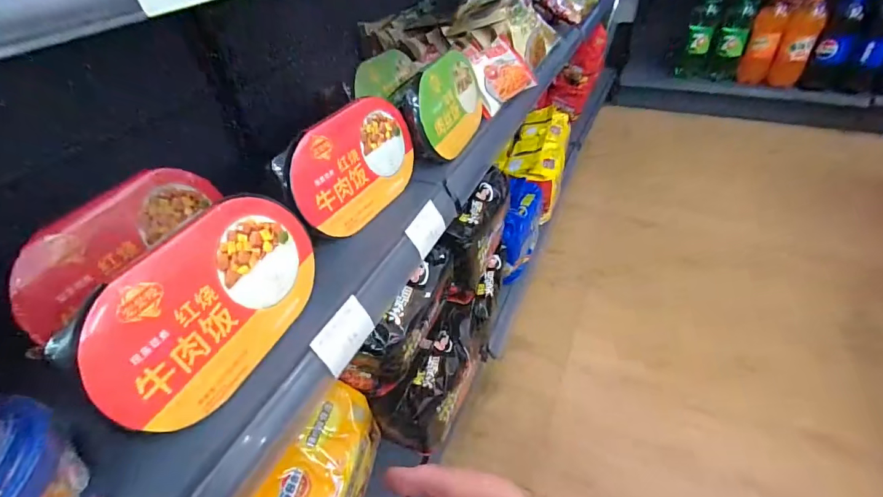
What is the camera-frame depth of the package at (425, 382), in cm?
68.3
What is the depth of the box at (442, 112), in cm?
65.9
